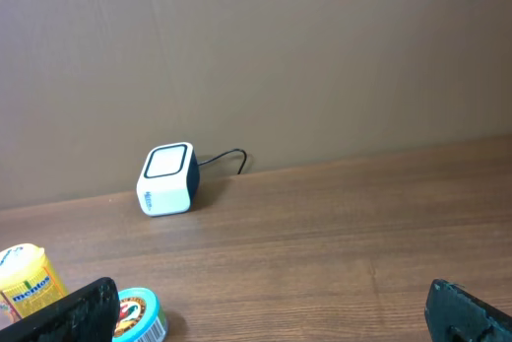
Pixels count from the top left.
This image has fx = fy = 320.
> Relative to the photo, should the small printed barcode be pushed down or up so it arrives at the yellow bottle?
Up
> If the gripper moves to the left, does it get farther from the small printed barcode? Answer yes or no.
No
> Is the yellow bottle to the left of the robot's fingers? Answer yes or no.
Yes
